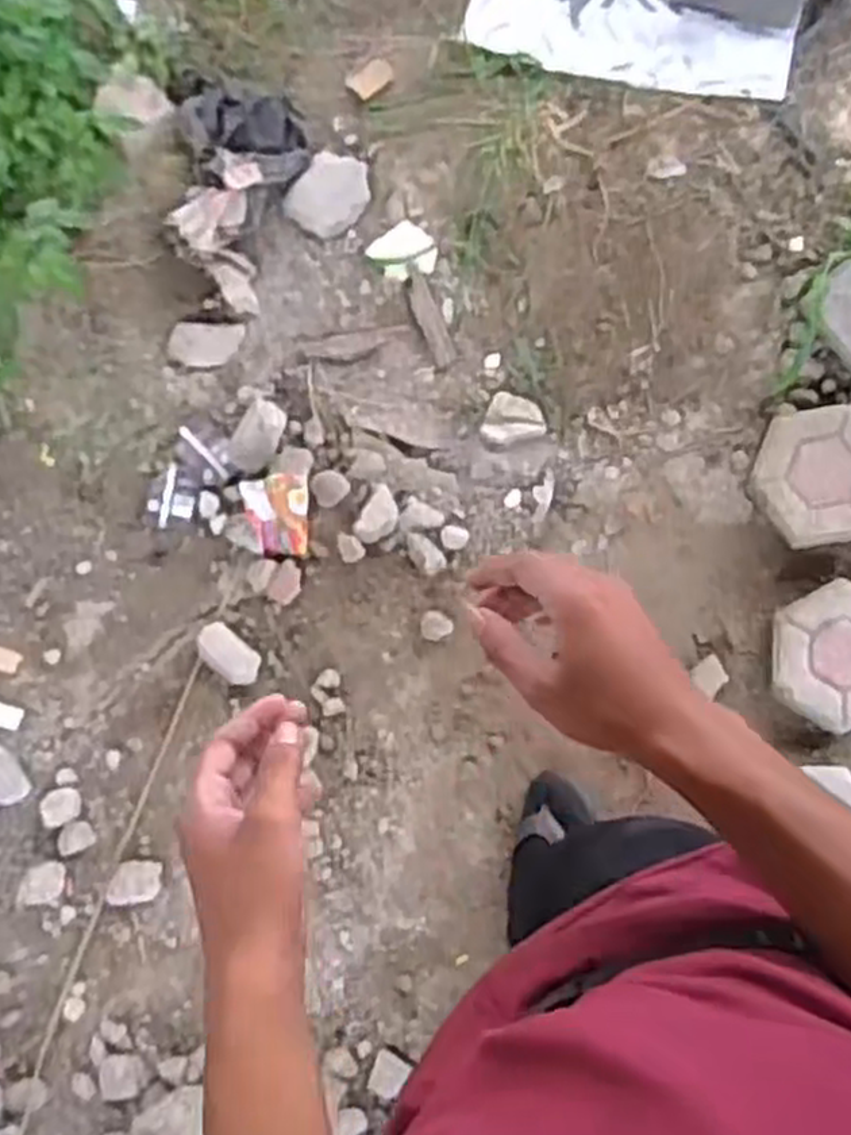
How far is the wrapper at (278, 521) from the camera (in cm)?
149.1
